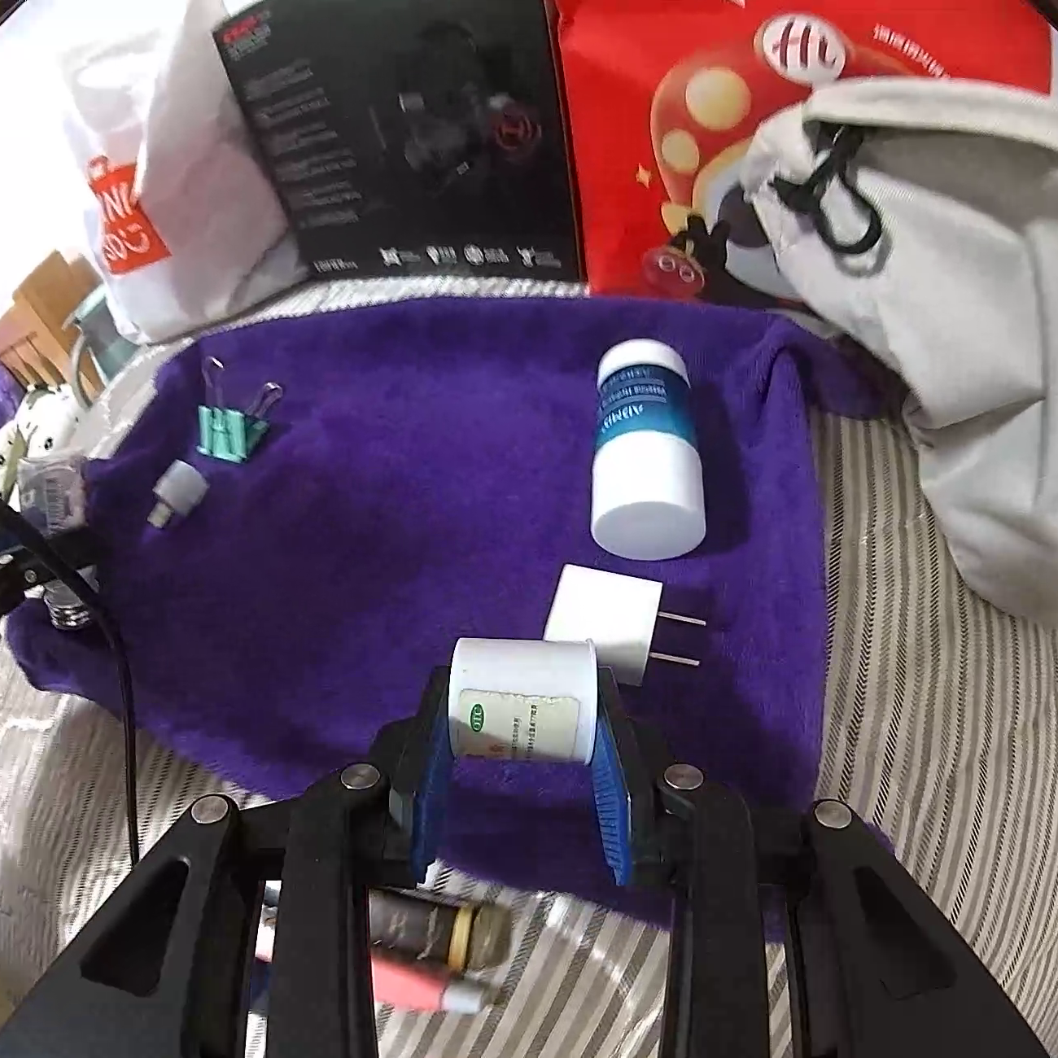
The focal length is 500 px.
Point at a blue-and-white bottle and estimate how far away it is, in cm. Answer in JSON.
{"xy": [647, 451], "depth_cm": 14.4}
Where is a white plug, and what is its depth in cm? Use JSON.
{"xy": [606, 623], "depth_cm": 13.1}
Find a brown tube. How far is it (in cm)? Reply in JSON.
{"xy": [431, 933], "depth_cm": 11.2}
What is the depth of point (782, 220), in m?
0.132
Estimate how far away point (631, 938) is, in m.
0.110
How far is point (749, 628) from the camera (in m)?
0.143
